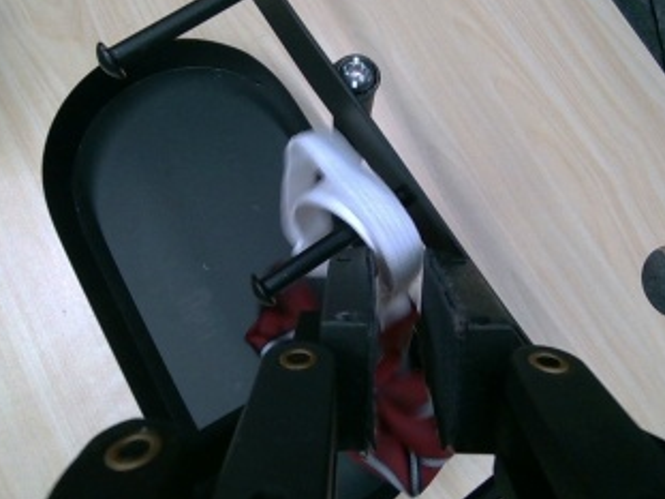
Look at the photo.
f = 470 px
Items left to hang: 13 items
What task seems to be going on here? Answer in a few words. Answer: Handling a cloth band at a peg
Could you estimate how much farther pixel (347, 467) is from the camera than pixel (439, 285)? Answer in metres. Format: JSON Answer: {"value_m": 0.180}
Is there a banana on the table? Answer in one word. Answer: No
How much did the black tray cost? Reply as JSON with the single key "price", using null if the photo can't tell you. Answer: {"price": null}
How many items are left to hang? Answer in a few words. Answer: 13 items
